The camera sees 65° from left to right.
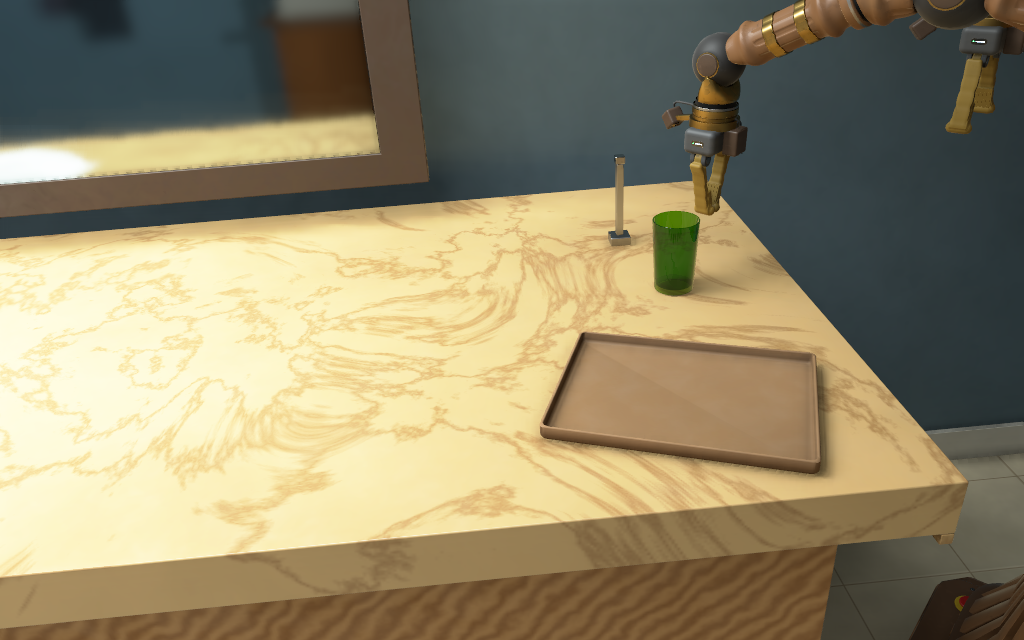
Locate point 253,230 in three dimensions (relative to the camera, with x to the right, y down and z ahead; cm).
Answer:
(-49.2, -17.0, 153.2)

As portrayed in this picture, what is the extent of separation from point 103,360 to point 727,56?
0.951 metres

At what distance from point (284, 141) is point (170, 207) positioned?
0.456 metres

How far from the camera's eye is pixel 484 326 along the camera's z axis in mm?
1150

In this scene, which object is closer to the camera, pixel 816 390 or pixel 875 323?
pixel 816 390

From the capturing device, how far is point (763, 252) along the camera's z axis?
51.48 inches

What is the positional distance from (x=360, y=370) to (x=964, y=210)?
1516 mm

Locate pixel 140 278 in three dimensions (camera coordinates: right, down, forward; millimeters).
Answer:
(-632, -71, 1370)

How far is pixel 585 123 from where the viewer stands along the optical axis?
5.585 feet

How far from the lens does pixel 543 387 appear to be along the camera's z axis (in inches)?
39.58

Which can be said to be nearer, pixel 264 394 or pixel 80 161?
pixel 264 394

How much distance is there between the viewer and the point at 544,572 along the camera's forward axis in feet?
2.715

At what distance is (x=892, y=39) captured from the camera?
65.52 inches

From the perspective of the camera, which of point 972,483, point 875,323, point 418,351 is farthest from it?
point 972,483

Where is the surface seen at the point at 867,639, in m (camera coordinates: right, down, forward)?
(0.763, 0.686, 1.728)

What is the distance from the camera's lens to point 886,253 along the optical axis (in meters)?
1.904

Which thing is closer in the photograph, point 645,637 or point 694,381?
point 694,381

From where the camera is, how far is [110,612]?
31.91 inches

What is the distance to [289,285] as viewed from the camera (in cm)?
131.0

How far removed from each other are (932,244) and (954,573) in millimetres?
769

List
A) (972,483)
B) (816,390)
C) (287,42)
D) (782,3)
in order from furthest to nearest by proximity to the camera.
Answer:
1. (972,483)
2. (782,3)
3. (287,42)
4. (816,390)

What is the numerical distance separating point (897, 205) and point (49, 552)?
177.3cm

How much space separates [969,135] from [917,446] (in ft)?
3.969
